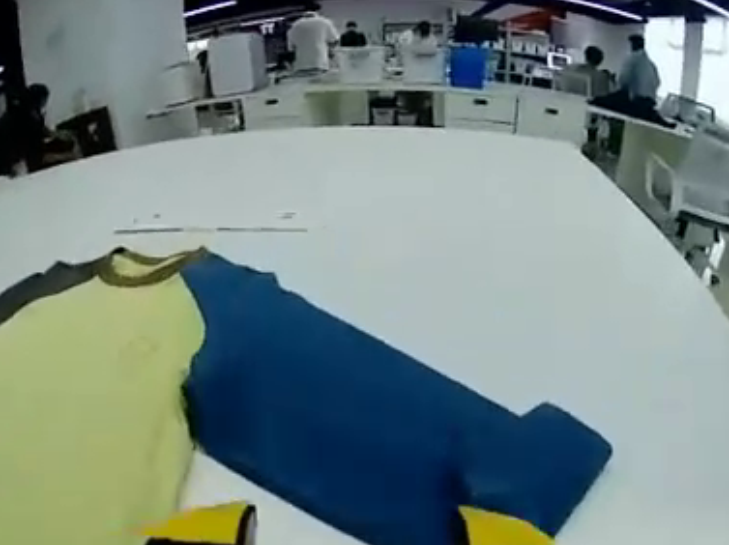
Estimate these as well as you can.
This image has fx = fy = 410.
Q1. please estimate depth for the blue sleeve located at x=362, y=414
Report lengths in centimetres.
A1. It's 22.2 cm away.

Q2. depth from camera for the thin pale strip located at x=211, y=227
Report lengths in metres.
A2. About 0.471 m.

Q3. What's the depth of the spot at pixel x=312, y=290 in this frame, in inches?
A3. Its depth is about 13.5 in.

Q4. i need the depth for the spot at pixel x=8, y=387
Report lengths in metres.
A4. 0.232 m, roughly.

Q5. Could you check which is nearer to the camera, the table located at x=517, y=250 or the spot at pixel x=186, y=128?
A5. Closer: the table located at x=517, y=250

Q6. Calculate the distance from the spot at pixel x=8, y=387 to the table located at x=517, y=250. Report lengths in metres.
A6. They're about 0.493 m apart.

